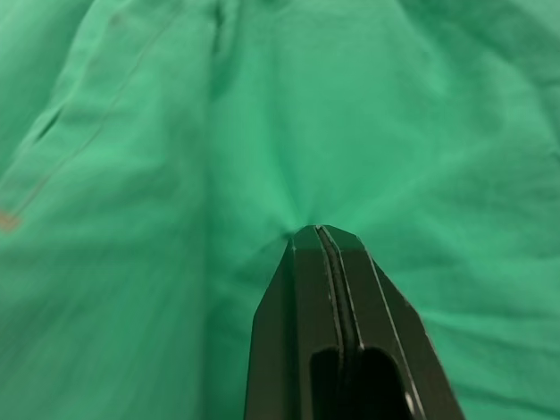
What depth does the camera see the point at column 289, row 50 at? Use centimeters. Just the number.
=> 12.1
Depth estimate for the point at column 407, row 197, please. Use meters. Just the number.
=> 0.101
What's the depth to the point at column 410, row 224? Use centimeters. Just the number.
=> 9.7
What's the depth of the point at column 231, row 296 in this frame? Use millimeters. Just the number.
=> 90
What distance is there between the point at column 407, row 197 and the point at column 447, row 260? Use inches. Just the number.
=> 0.8
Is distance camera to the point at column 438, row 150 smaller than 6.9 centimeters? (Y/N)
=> N
